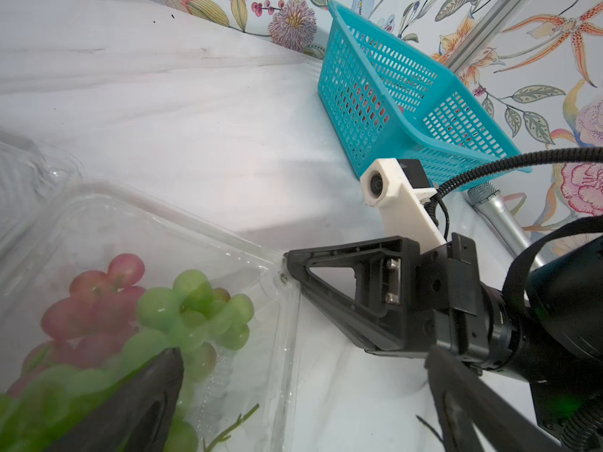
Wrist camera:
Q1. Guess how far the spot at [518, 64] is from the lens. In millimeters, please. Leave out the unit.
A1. 564

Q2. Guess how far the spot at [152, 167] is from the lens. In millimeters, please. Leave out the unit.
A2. 214

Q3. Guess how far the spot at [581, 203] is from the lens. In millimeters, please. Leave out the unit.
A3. 509

